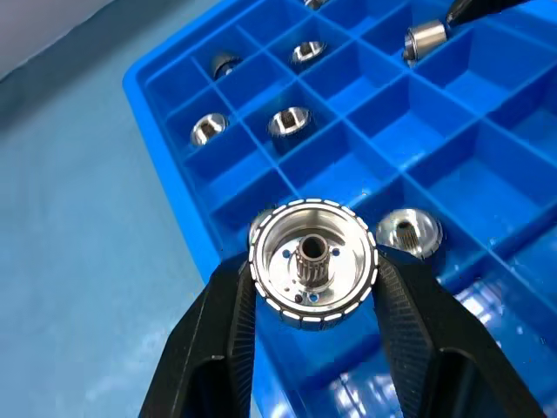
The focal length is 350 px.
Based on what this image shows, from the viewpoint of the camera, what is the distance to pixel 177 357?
2.58 inches

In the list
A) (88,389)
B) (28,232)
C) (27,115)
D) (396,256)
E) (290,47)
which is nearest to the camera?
(396,256)

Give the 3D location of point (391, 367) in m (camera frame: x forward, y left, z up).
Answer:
(0.085, -0.028, -0.039)

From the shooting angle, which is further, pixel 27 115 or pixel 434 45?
pixel 27 115

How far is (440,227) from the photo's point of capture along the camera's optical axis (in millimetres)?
160

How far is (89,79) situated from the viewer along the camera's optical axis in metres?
0.407

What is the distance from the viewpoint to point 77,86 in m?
0.409

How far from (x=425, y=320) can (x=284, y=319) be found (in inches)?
1.48

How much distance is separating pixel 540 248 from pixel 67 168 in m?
0.385

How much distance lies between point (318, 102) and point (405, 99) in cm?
5.5

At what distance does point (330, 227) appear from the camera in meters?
0.103

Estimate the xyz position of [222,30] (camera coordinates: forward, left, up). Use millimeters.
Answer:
(274, 46, 148)

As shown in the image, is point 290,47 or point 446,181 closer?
point 446,181

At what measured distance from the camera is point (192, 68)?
0.928ft

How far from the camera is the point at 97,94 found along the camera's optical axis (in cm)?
38.5

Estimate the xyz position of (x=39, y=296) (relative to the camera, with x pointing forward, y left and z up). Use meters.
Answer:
(0.272, 0.193, -0.067)

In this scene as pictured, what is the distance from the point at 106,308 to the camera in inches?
9.58

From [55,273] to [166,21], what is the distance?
31.4cm

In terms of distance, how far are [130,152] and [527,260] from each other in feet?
1.003

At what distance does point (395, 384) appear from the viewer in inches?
3.24

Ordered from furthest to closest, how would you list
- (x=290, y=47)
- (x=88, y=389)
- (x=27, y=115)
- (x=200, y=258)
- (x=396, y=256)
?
(x=27, y=115)
(x=290, y=47)
(x=88, y=389)
(x=200, y=258)
(x=396, y=256)

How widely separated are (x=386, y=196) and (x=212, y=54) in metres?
0.196

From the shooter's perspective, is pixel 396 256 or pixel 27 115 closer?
pixel 396 256
